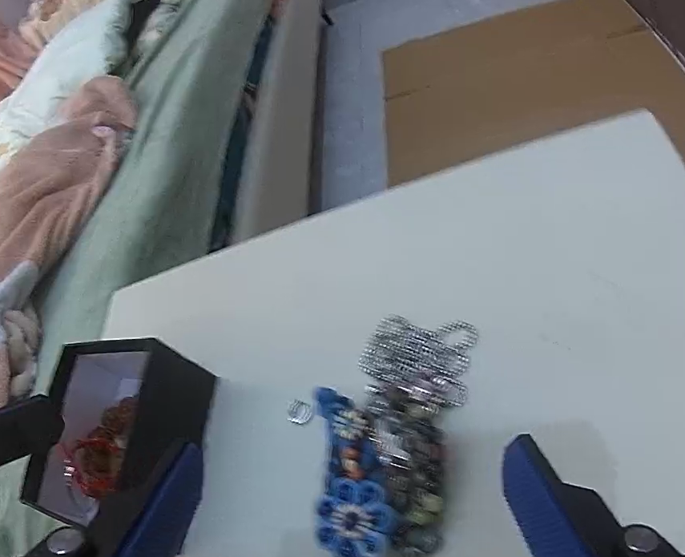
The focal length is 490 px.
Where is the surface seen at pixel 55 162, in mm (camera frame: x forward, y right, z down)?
(568, -383, -161)

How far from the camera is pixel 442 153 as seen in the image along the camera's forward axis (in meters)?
0.965

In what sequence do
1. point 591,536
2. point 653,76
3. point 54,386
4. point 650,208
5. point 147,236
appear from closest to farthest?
point 591,536 → point 650,208 → point 54,386 → point 147,236 → point 653,76

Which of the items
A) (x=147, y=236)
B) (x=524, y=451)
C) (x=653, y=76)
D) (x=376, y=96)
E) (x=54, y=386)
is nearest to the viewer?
(x=524, y=451)

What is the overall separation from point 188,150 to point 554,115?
27.30 inches

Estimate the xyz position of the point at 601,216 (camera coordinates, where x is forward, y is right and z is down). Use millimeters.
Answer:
(234, 136, -34)

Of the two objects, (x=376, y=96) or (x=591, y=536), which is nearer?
(x=591, y=536)

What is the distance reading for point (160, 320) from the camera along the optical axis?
14.28 inches

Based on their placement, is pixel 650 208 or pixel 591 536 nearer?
pixel 591 536

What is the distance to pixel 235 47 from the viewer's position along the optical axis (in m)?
0.809

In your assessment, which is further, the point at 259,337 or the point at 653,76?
the point at 653,76

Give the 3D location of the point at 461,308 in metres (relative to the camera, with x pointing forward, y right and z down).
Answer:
(0.249, 0.061, 0.015)

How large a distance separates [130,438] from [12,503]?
0.257 m

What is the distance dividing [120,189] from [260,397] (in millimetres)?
392

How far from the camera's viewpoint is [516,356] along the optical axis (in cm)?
22.1

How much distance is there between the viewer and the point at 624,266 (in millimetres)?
214

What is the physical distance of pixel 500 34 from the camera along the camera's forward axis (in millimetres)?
1104

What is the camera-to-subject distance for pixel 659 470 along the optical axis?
16.0cm

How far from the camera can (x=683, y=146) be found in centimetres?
70.3

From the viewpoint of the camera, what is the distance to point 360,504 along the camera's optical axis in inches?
7.78

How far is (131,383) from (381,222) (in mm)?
213

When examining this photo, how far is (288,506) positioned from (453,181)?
0.211 metres

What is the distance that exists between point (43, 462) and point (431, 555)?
10.04 inches
